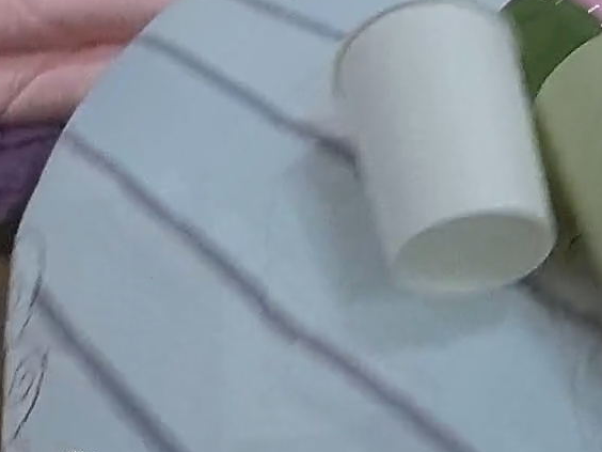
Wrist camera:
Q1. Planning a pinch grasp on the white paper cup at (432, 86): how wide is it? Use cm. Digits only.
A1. 5.8

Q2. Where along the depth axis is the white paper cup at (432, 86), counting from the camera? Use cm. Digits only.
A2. 20.6

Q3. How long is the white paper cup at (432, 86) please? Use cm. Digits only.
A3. 10.2

